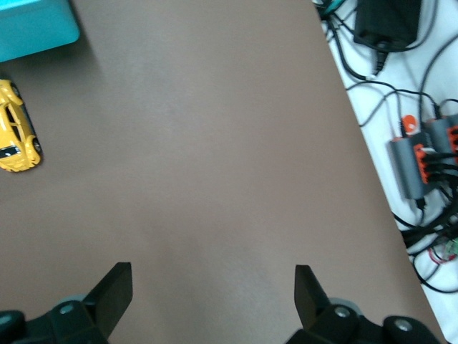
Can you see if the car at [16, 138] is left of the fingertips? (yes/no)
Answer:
Yes
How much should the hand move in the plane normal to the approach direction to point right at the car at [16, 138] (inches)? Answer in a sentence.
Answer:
Aligning the claw with the car at [16, 138] in the tool frame takes 9.1 inches left and 3.5 inches up.
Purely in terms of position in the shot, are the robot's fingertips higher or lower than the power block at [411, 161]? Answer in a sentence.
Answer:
In the shot, the robot's fingertips appear lower than the power block at [411, 161].
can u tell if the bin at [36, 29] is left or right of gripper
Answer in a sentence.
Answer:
With the gripper as reference, the bin at [36, 29] sits to the left.
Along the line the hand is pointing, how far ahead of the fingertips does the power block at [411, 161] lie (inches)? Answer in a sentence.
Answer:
In the pointing direction, the distance still to close between the jaws and the power block at [411, 161] is 9.8 inches.
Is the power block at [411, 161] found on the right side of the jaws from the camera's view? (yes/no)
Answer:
Yes
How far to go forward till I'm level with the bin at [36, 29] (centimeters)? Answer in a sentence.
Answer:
For the fingertips to be even with the bin at [36, 29], the arm must advance 13.6 centimeters.
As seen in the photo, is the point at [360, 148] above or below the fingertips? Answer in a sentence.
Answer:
In the photo, the point at [360, 148] is above the fingertips.
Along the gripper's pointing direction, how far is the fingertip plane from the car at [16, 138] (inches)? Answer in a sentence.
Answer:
The car at [16, 138] lies ahead of the gripper tips, along the gripper axis, by 6.0 inches.
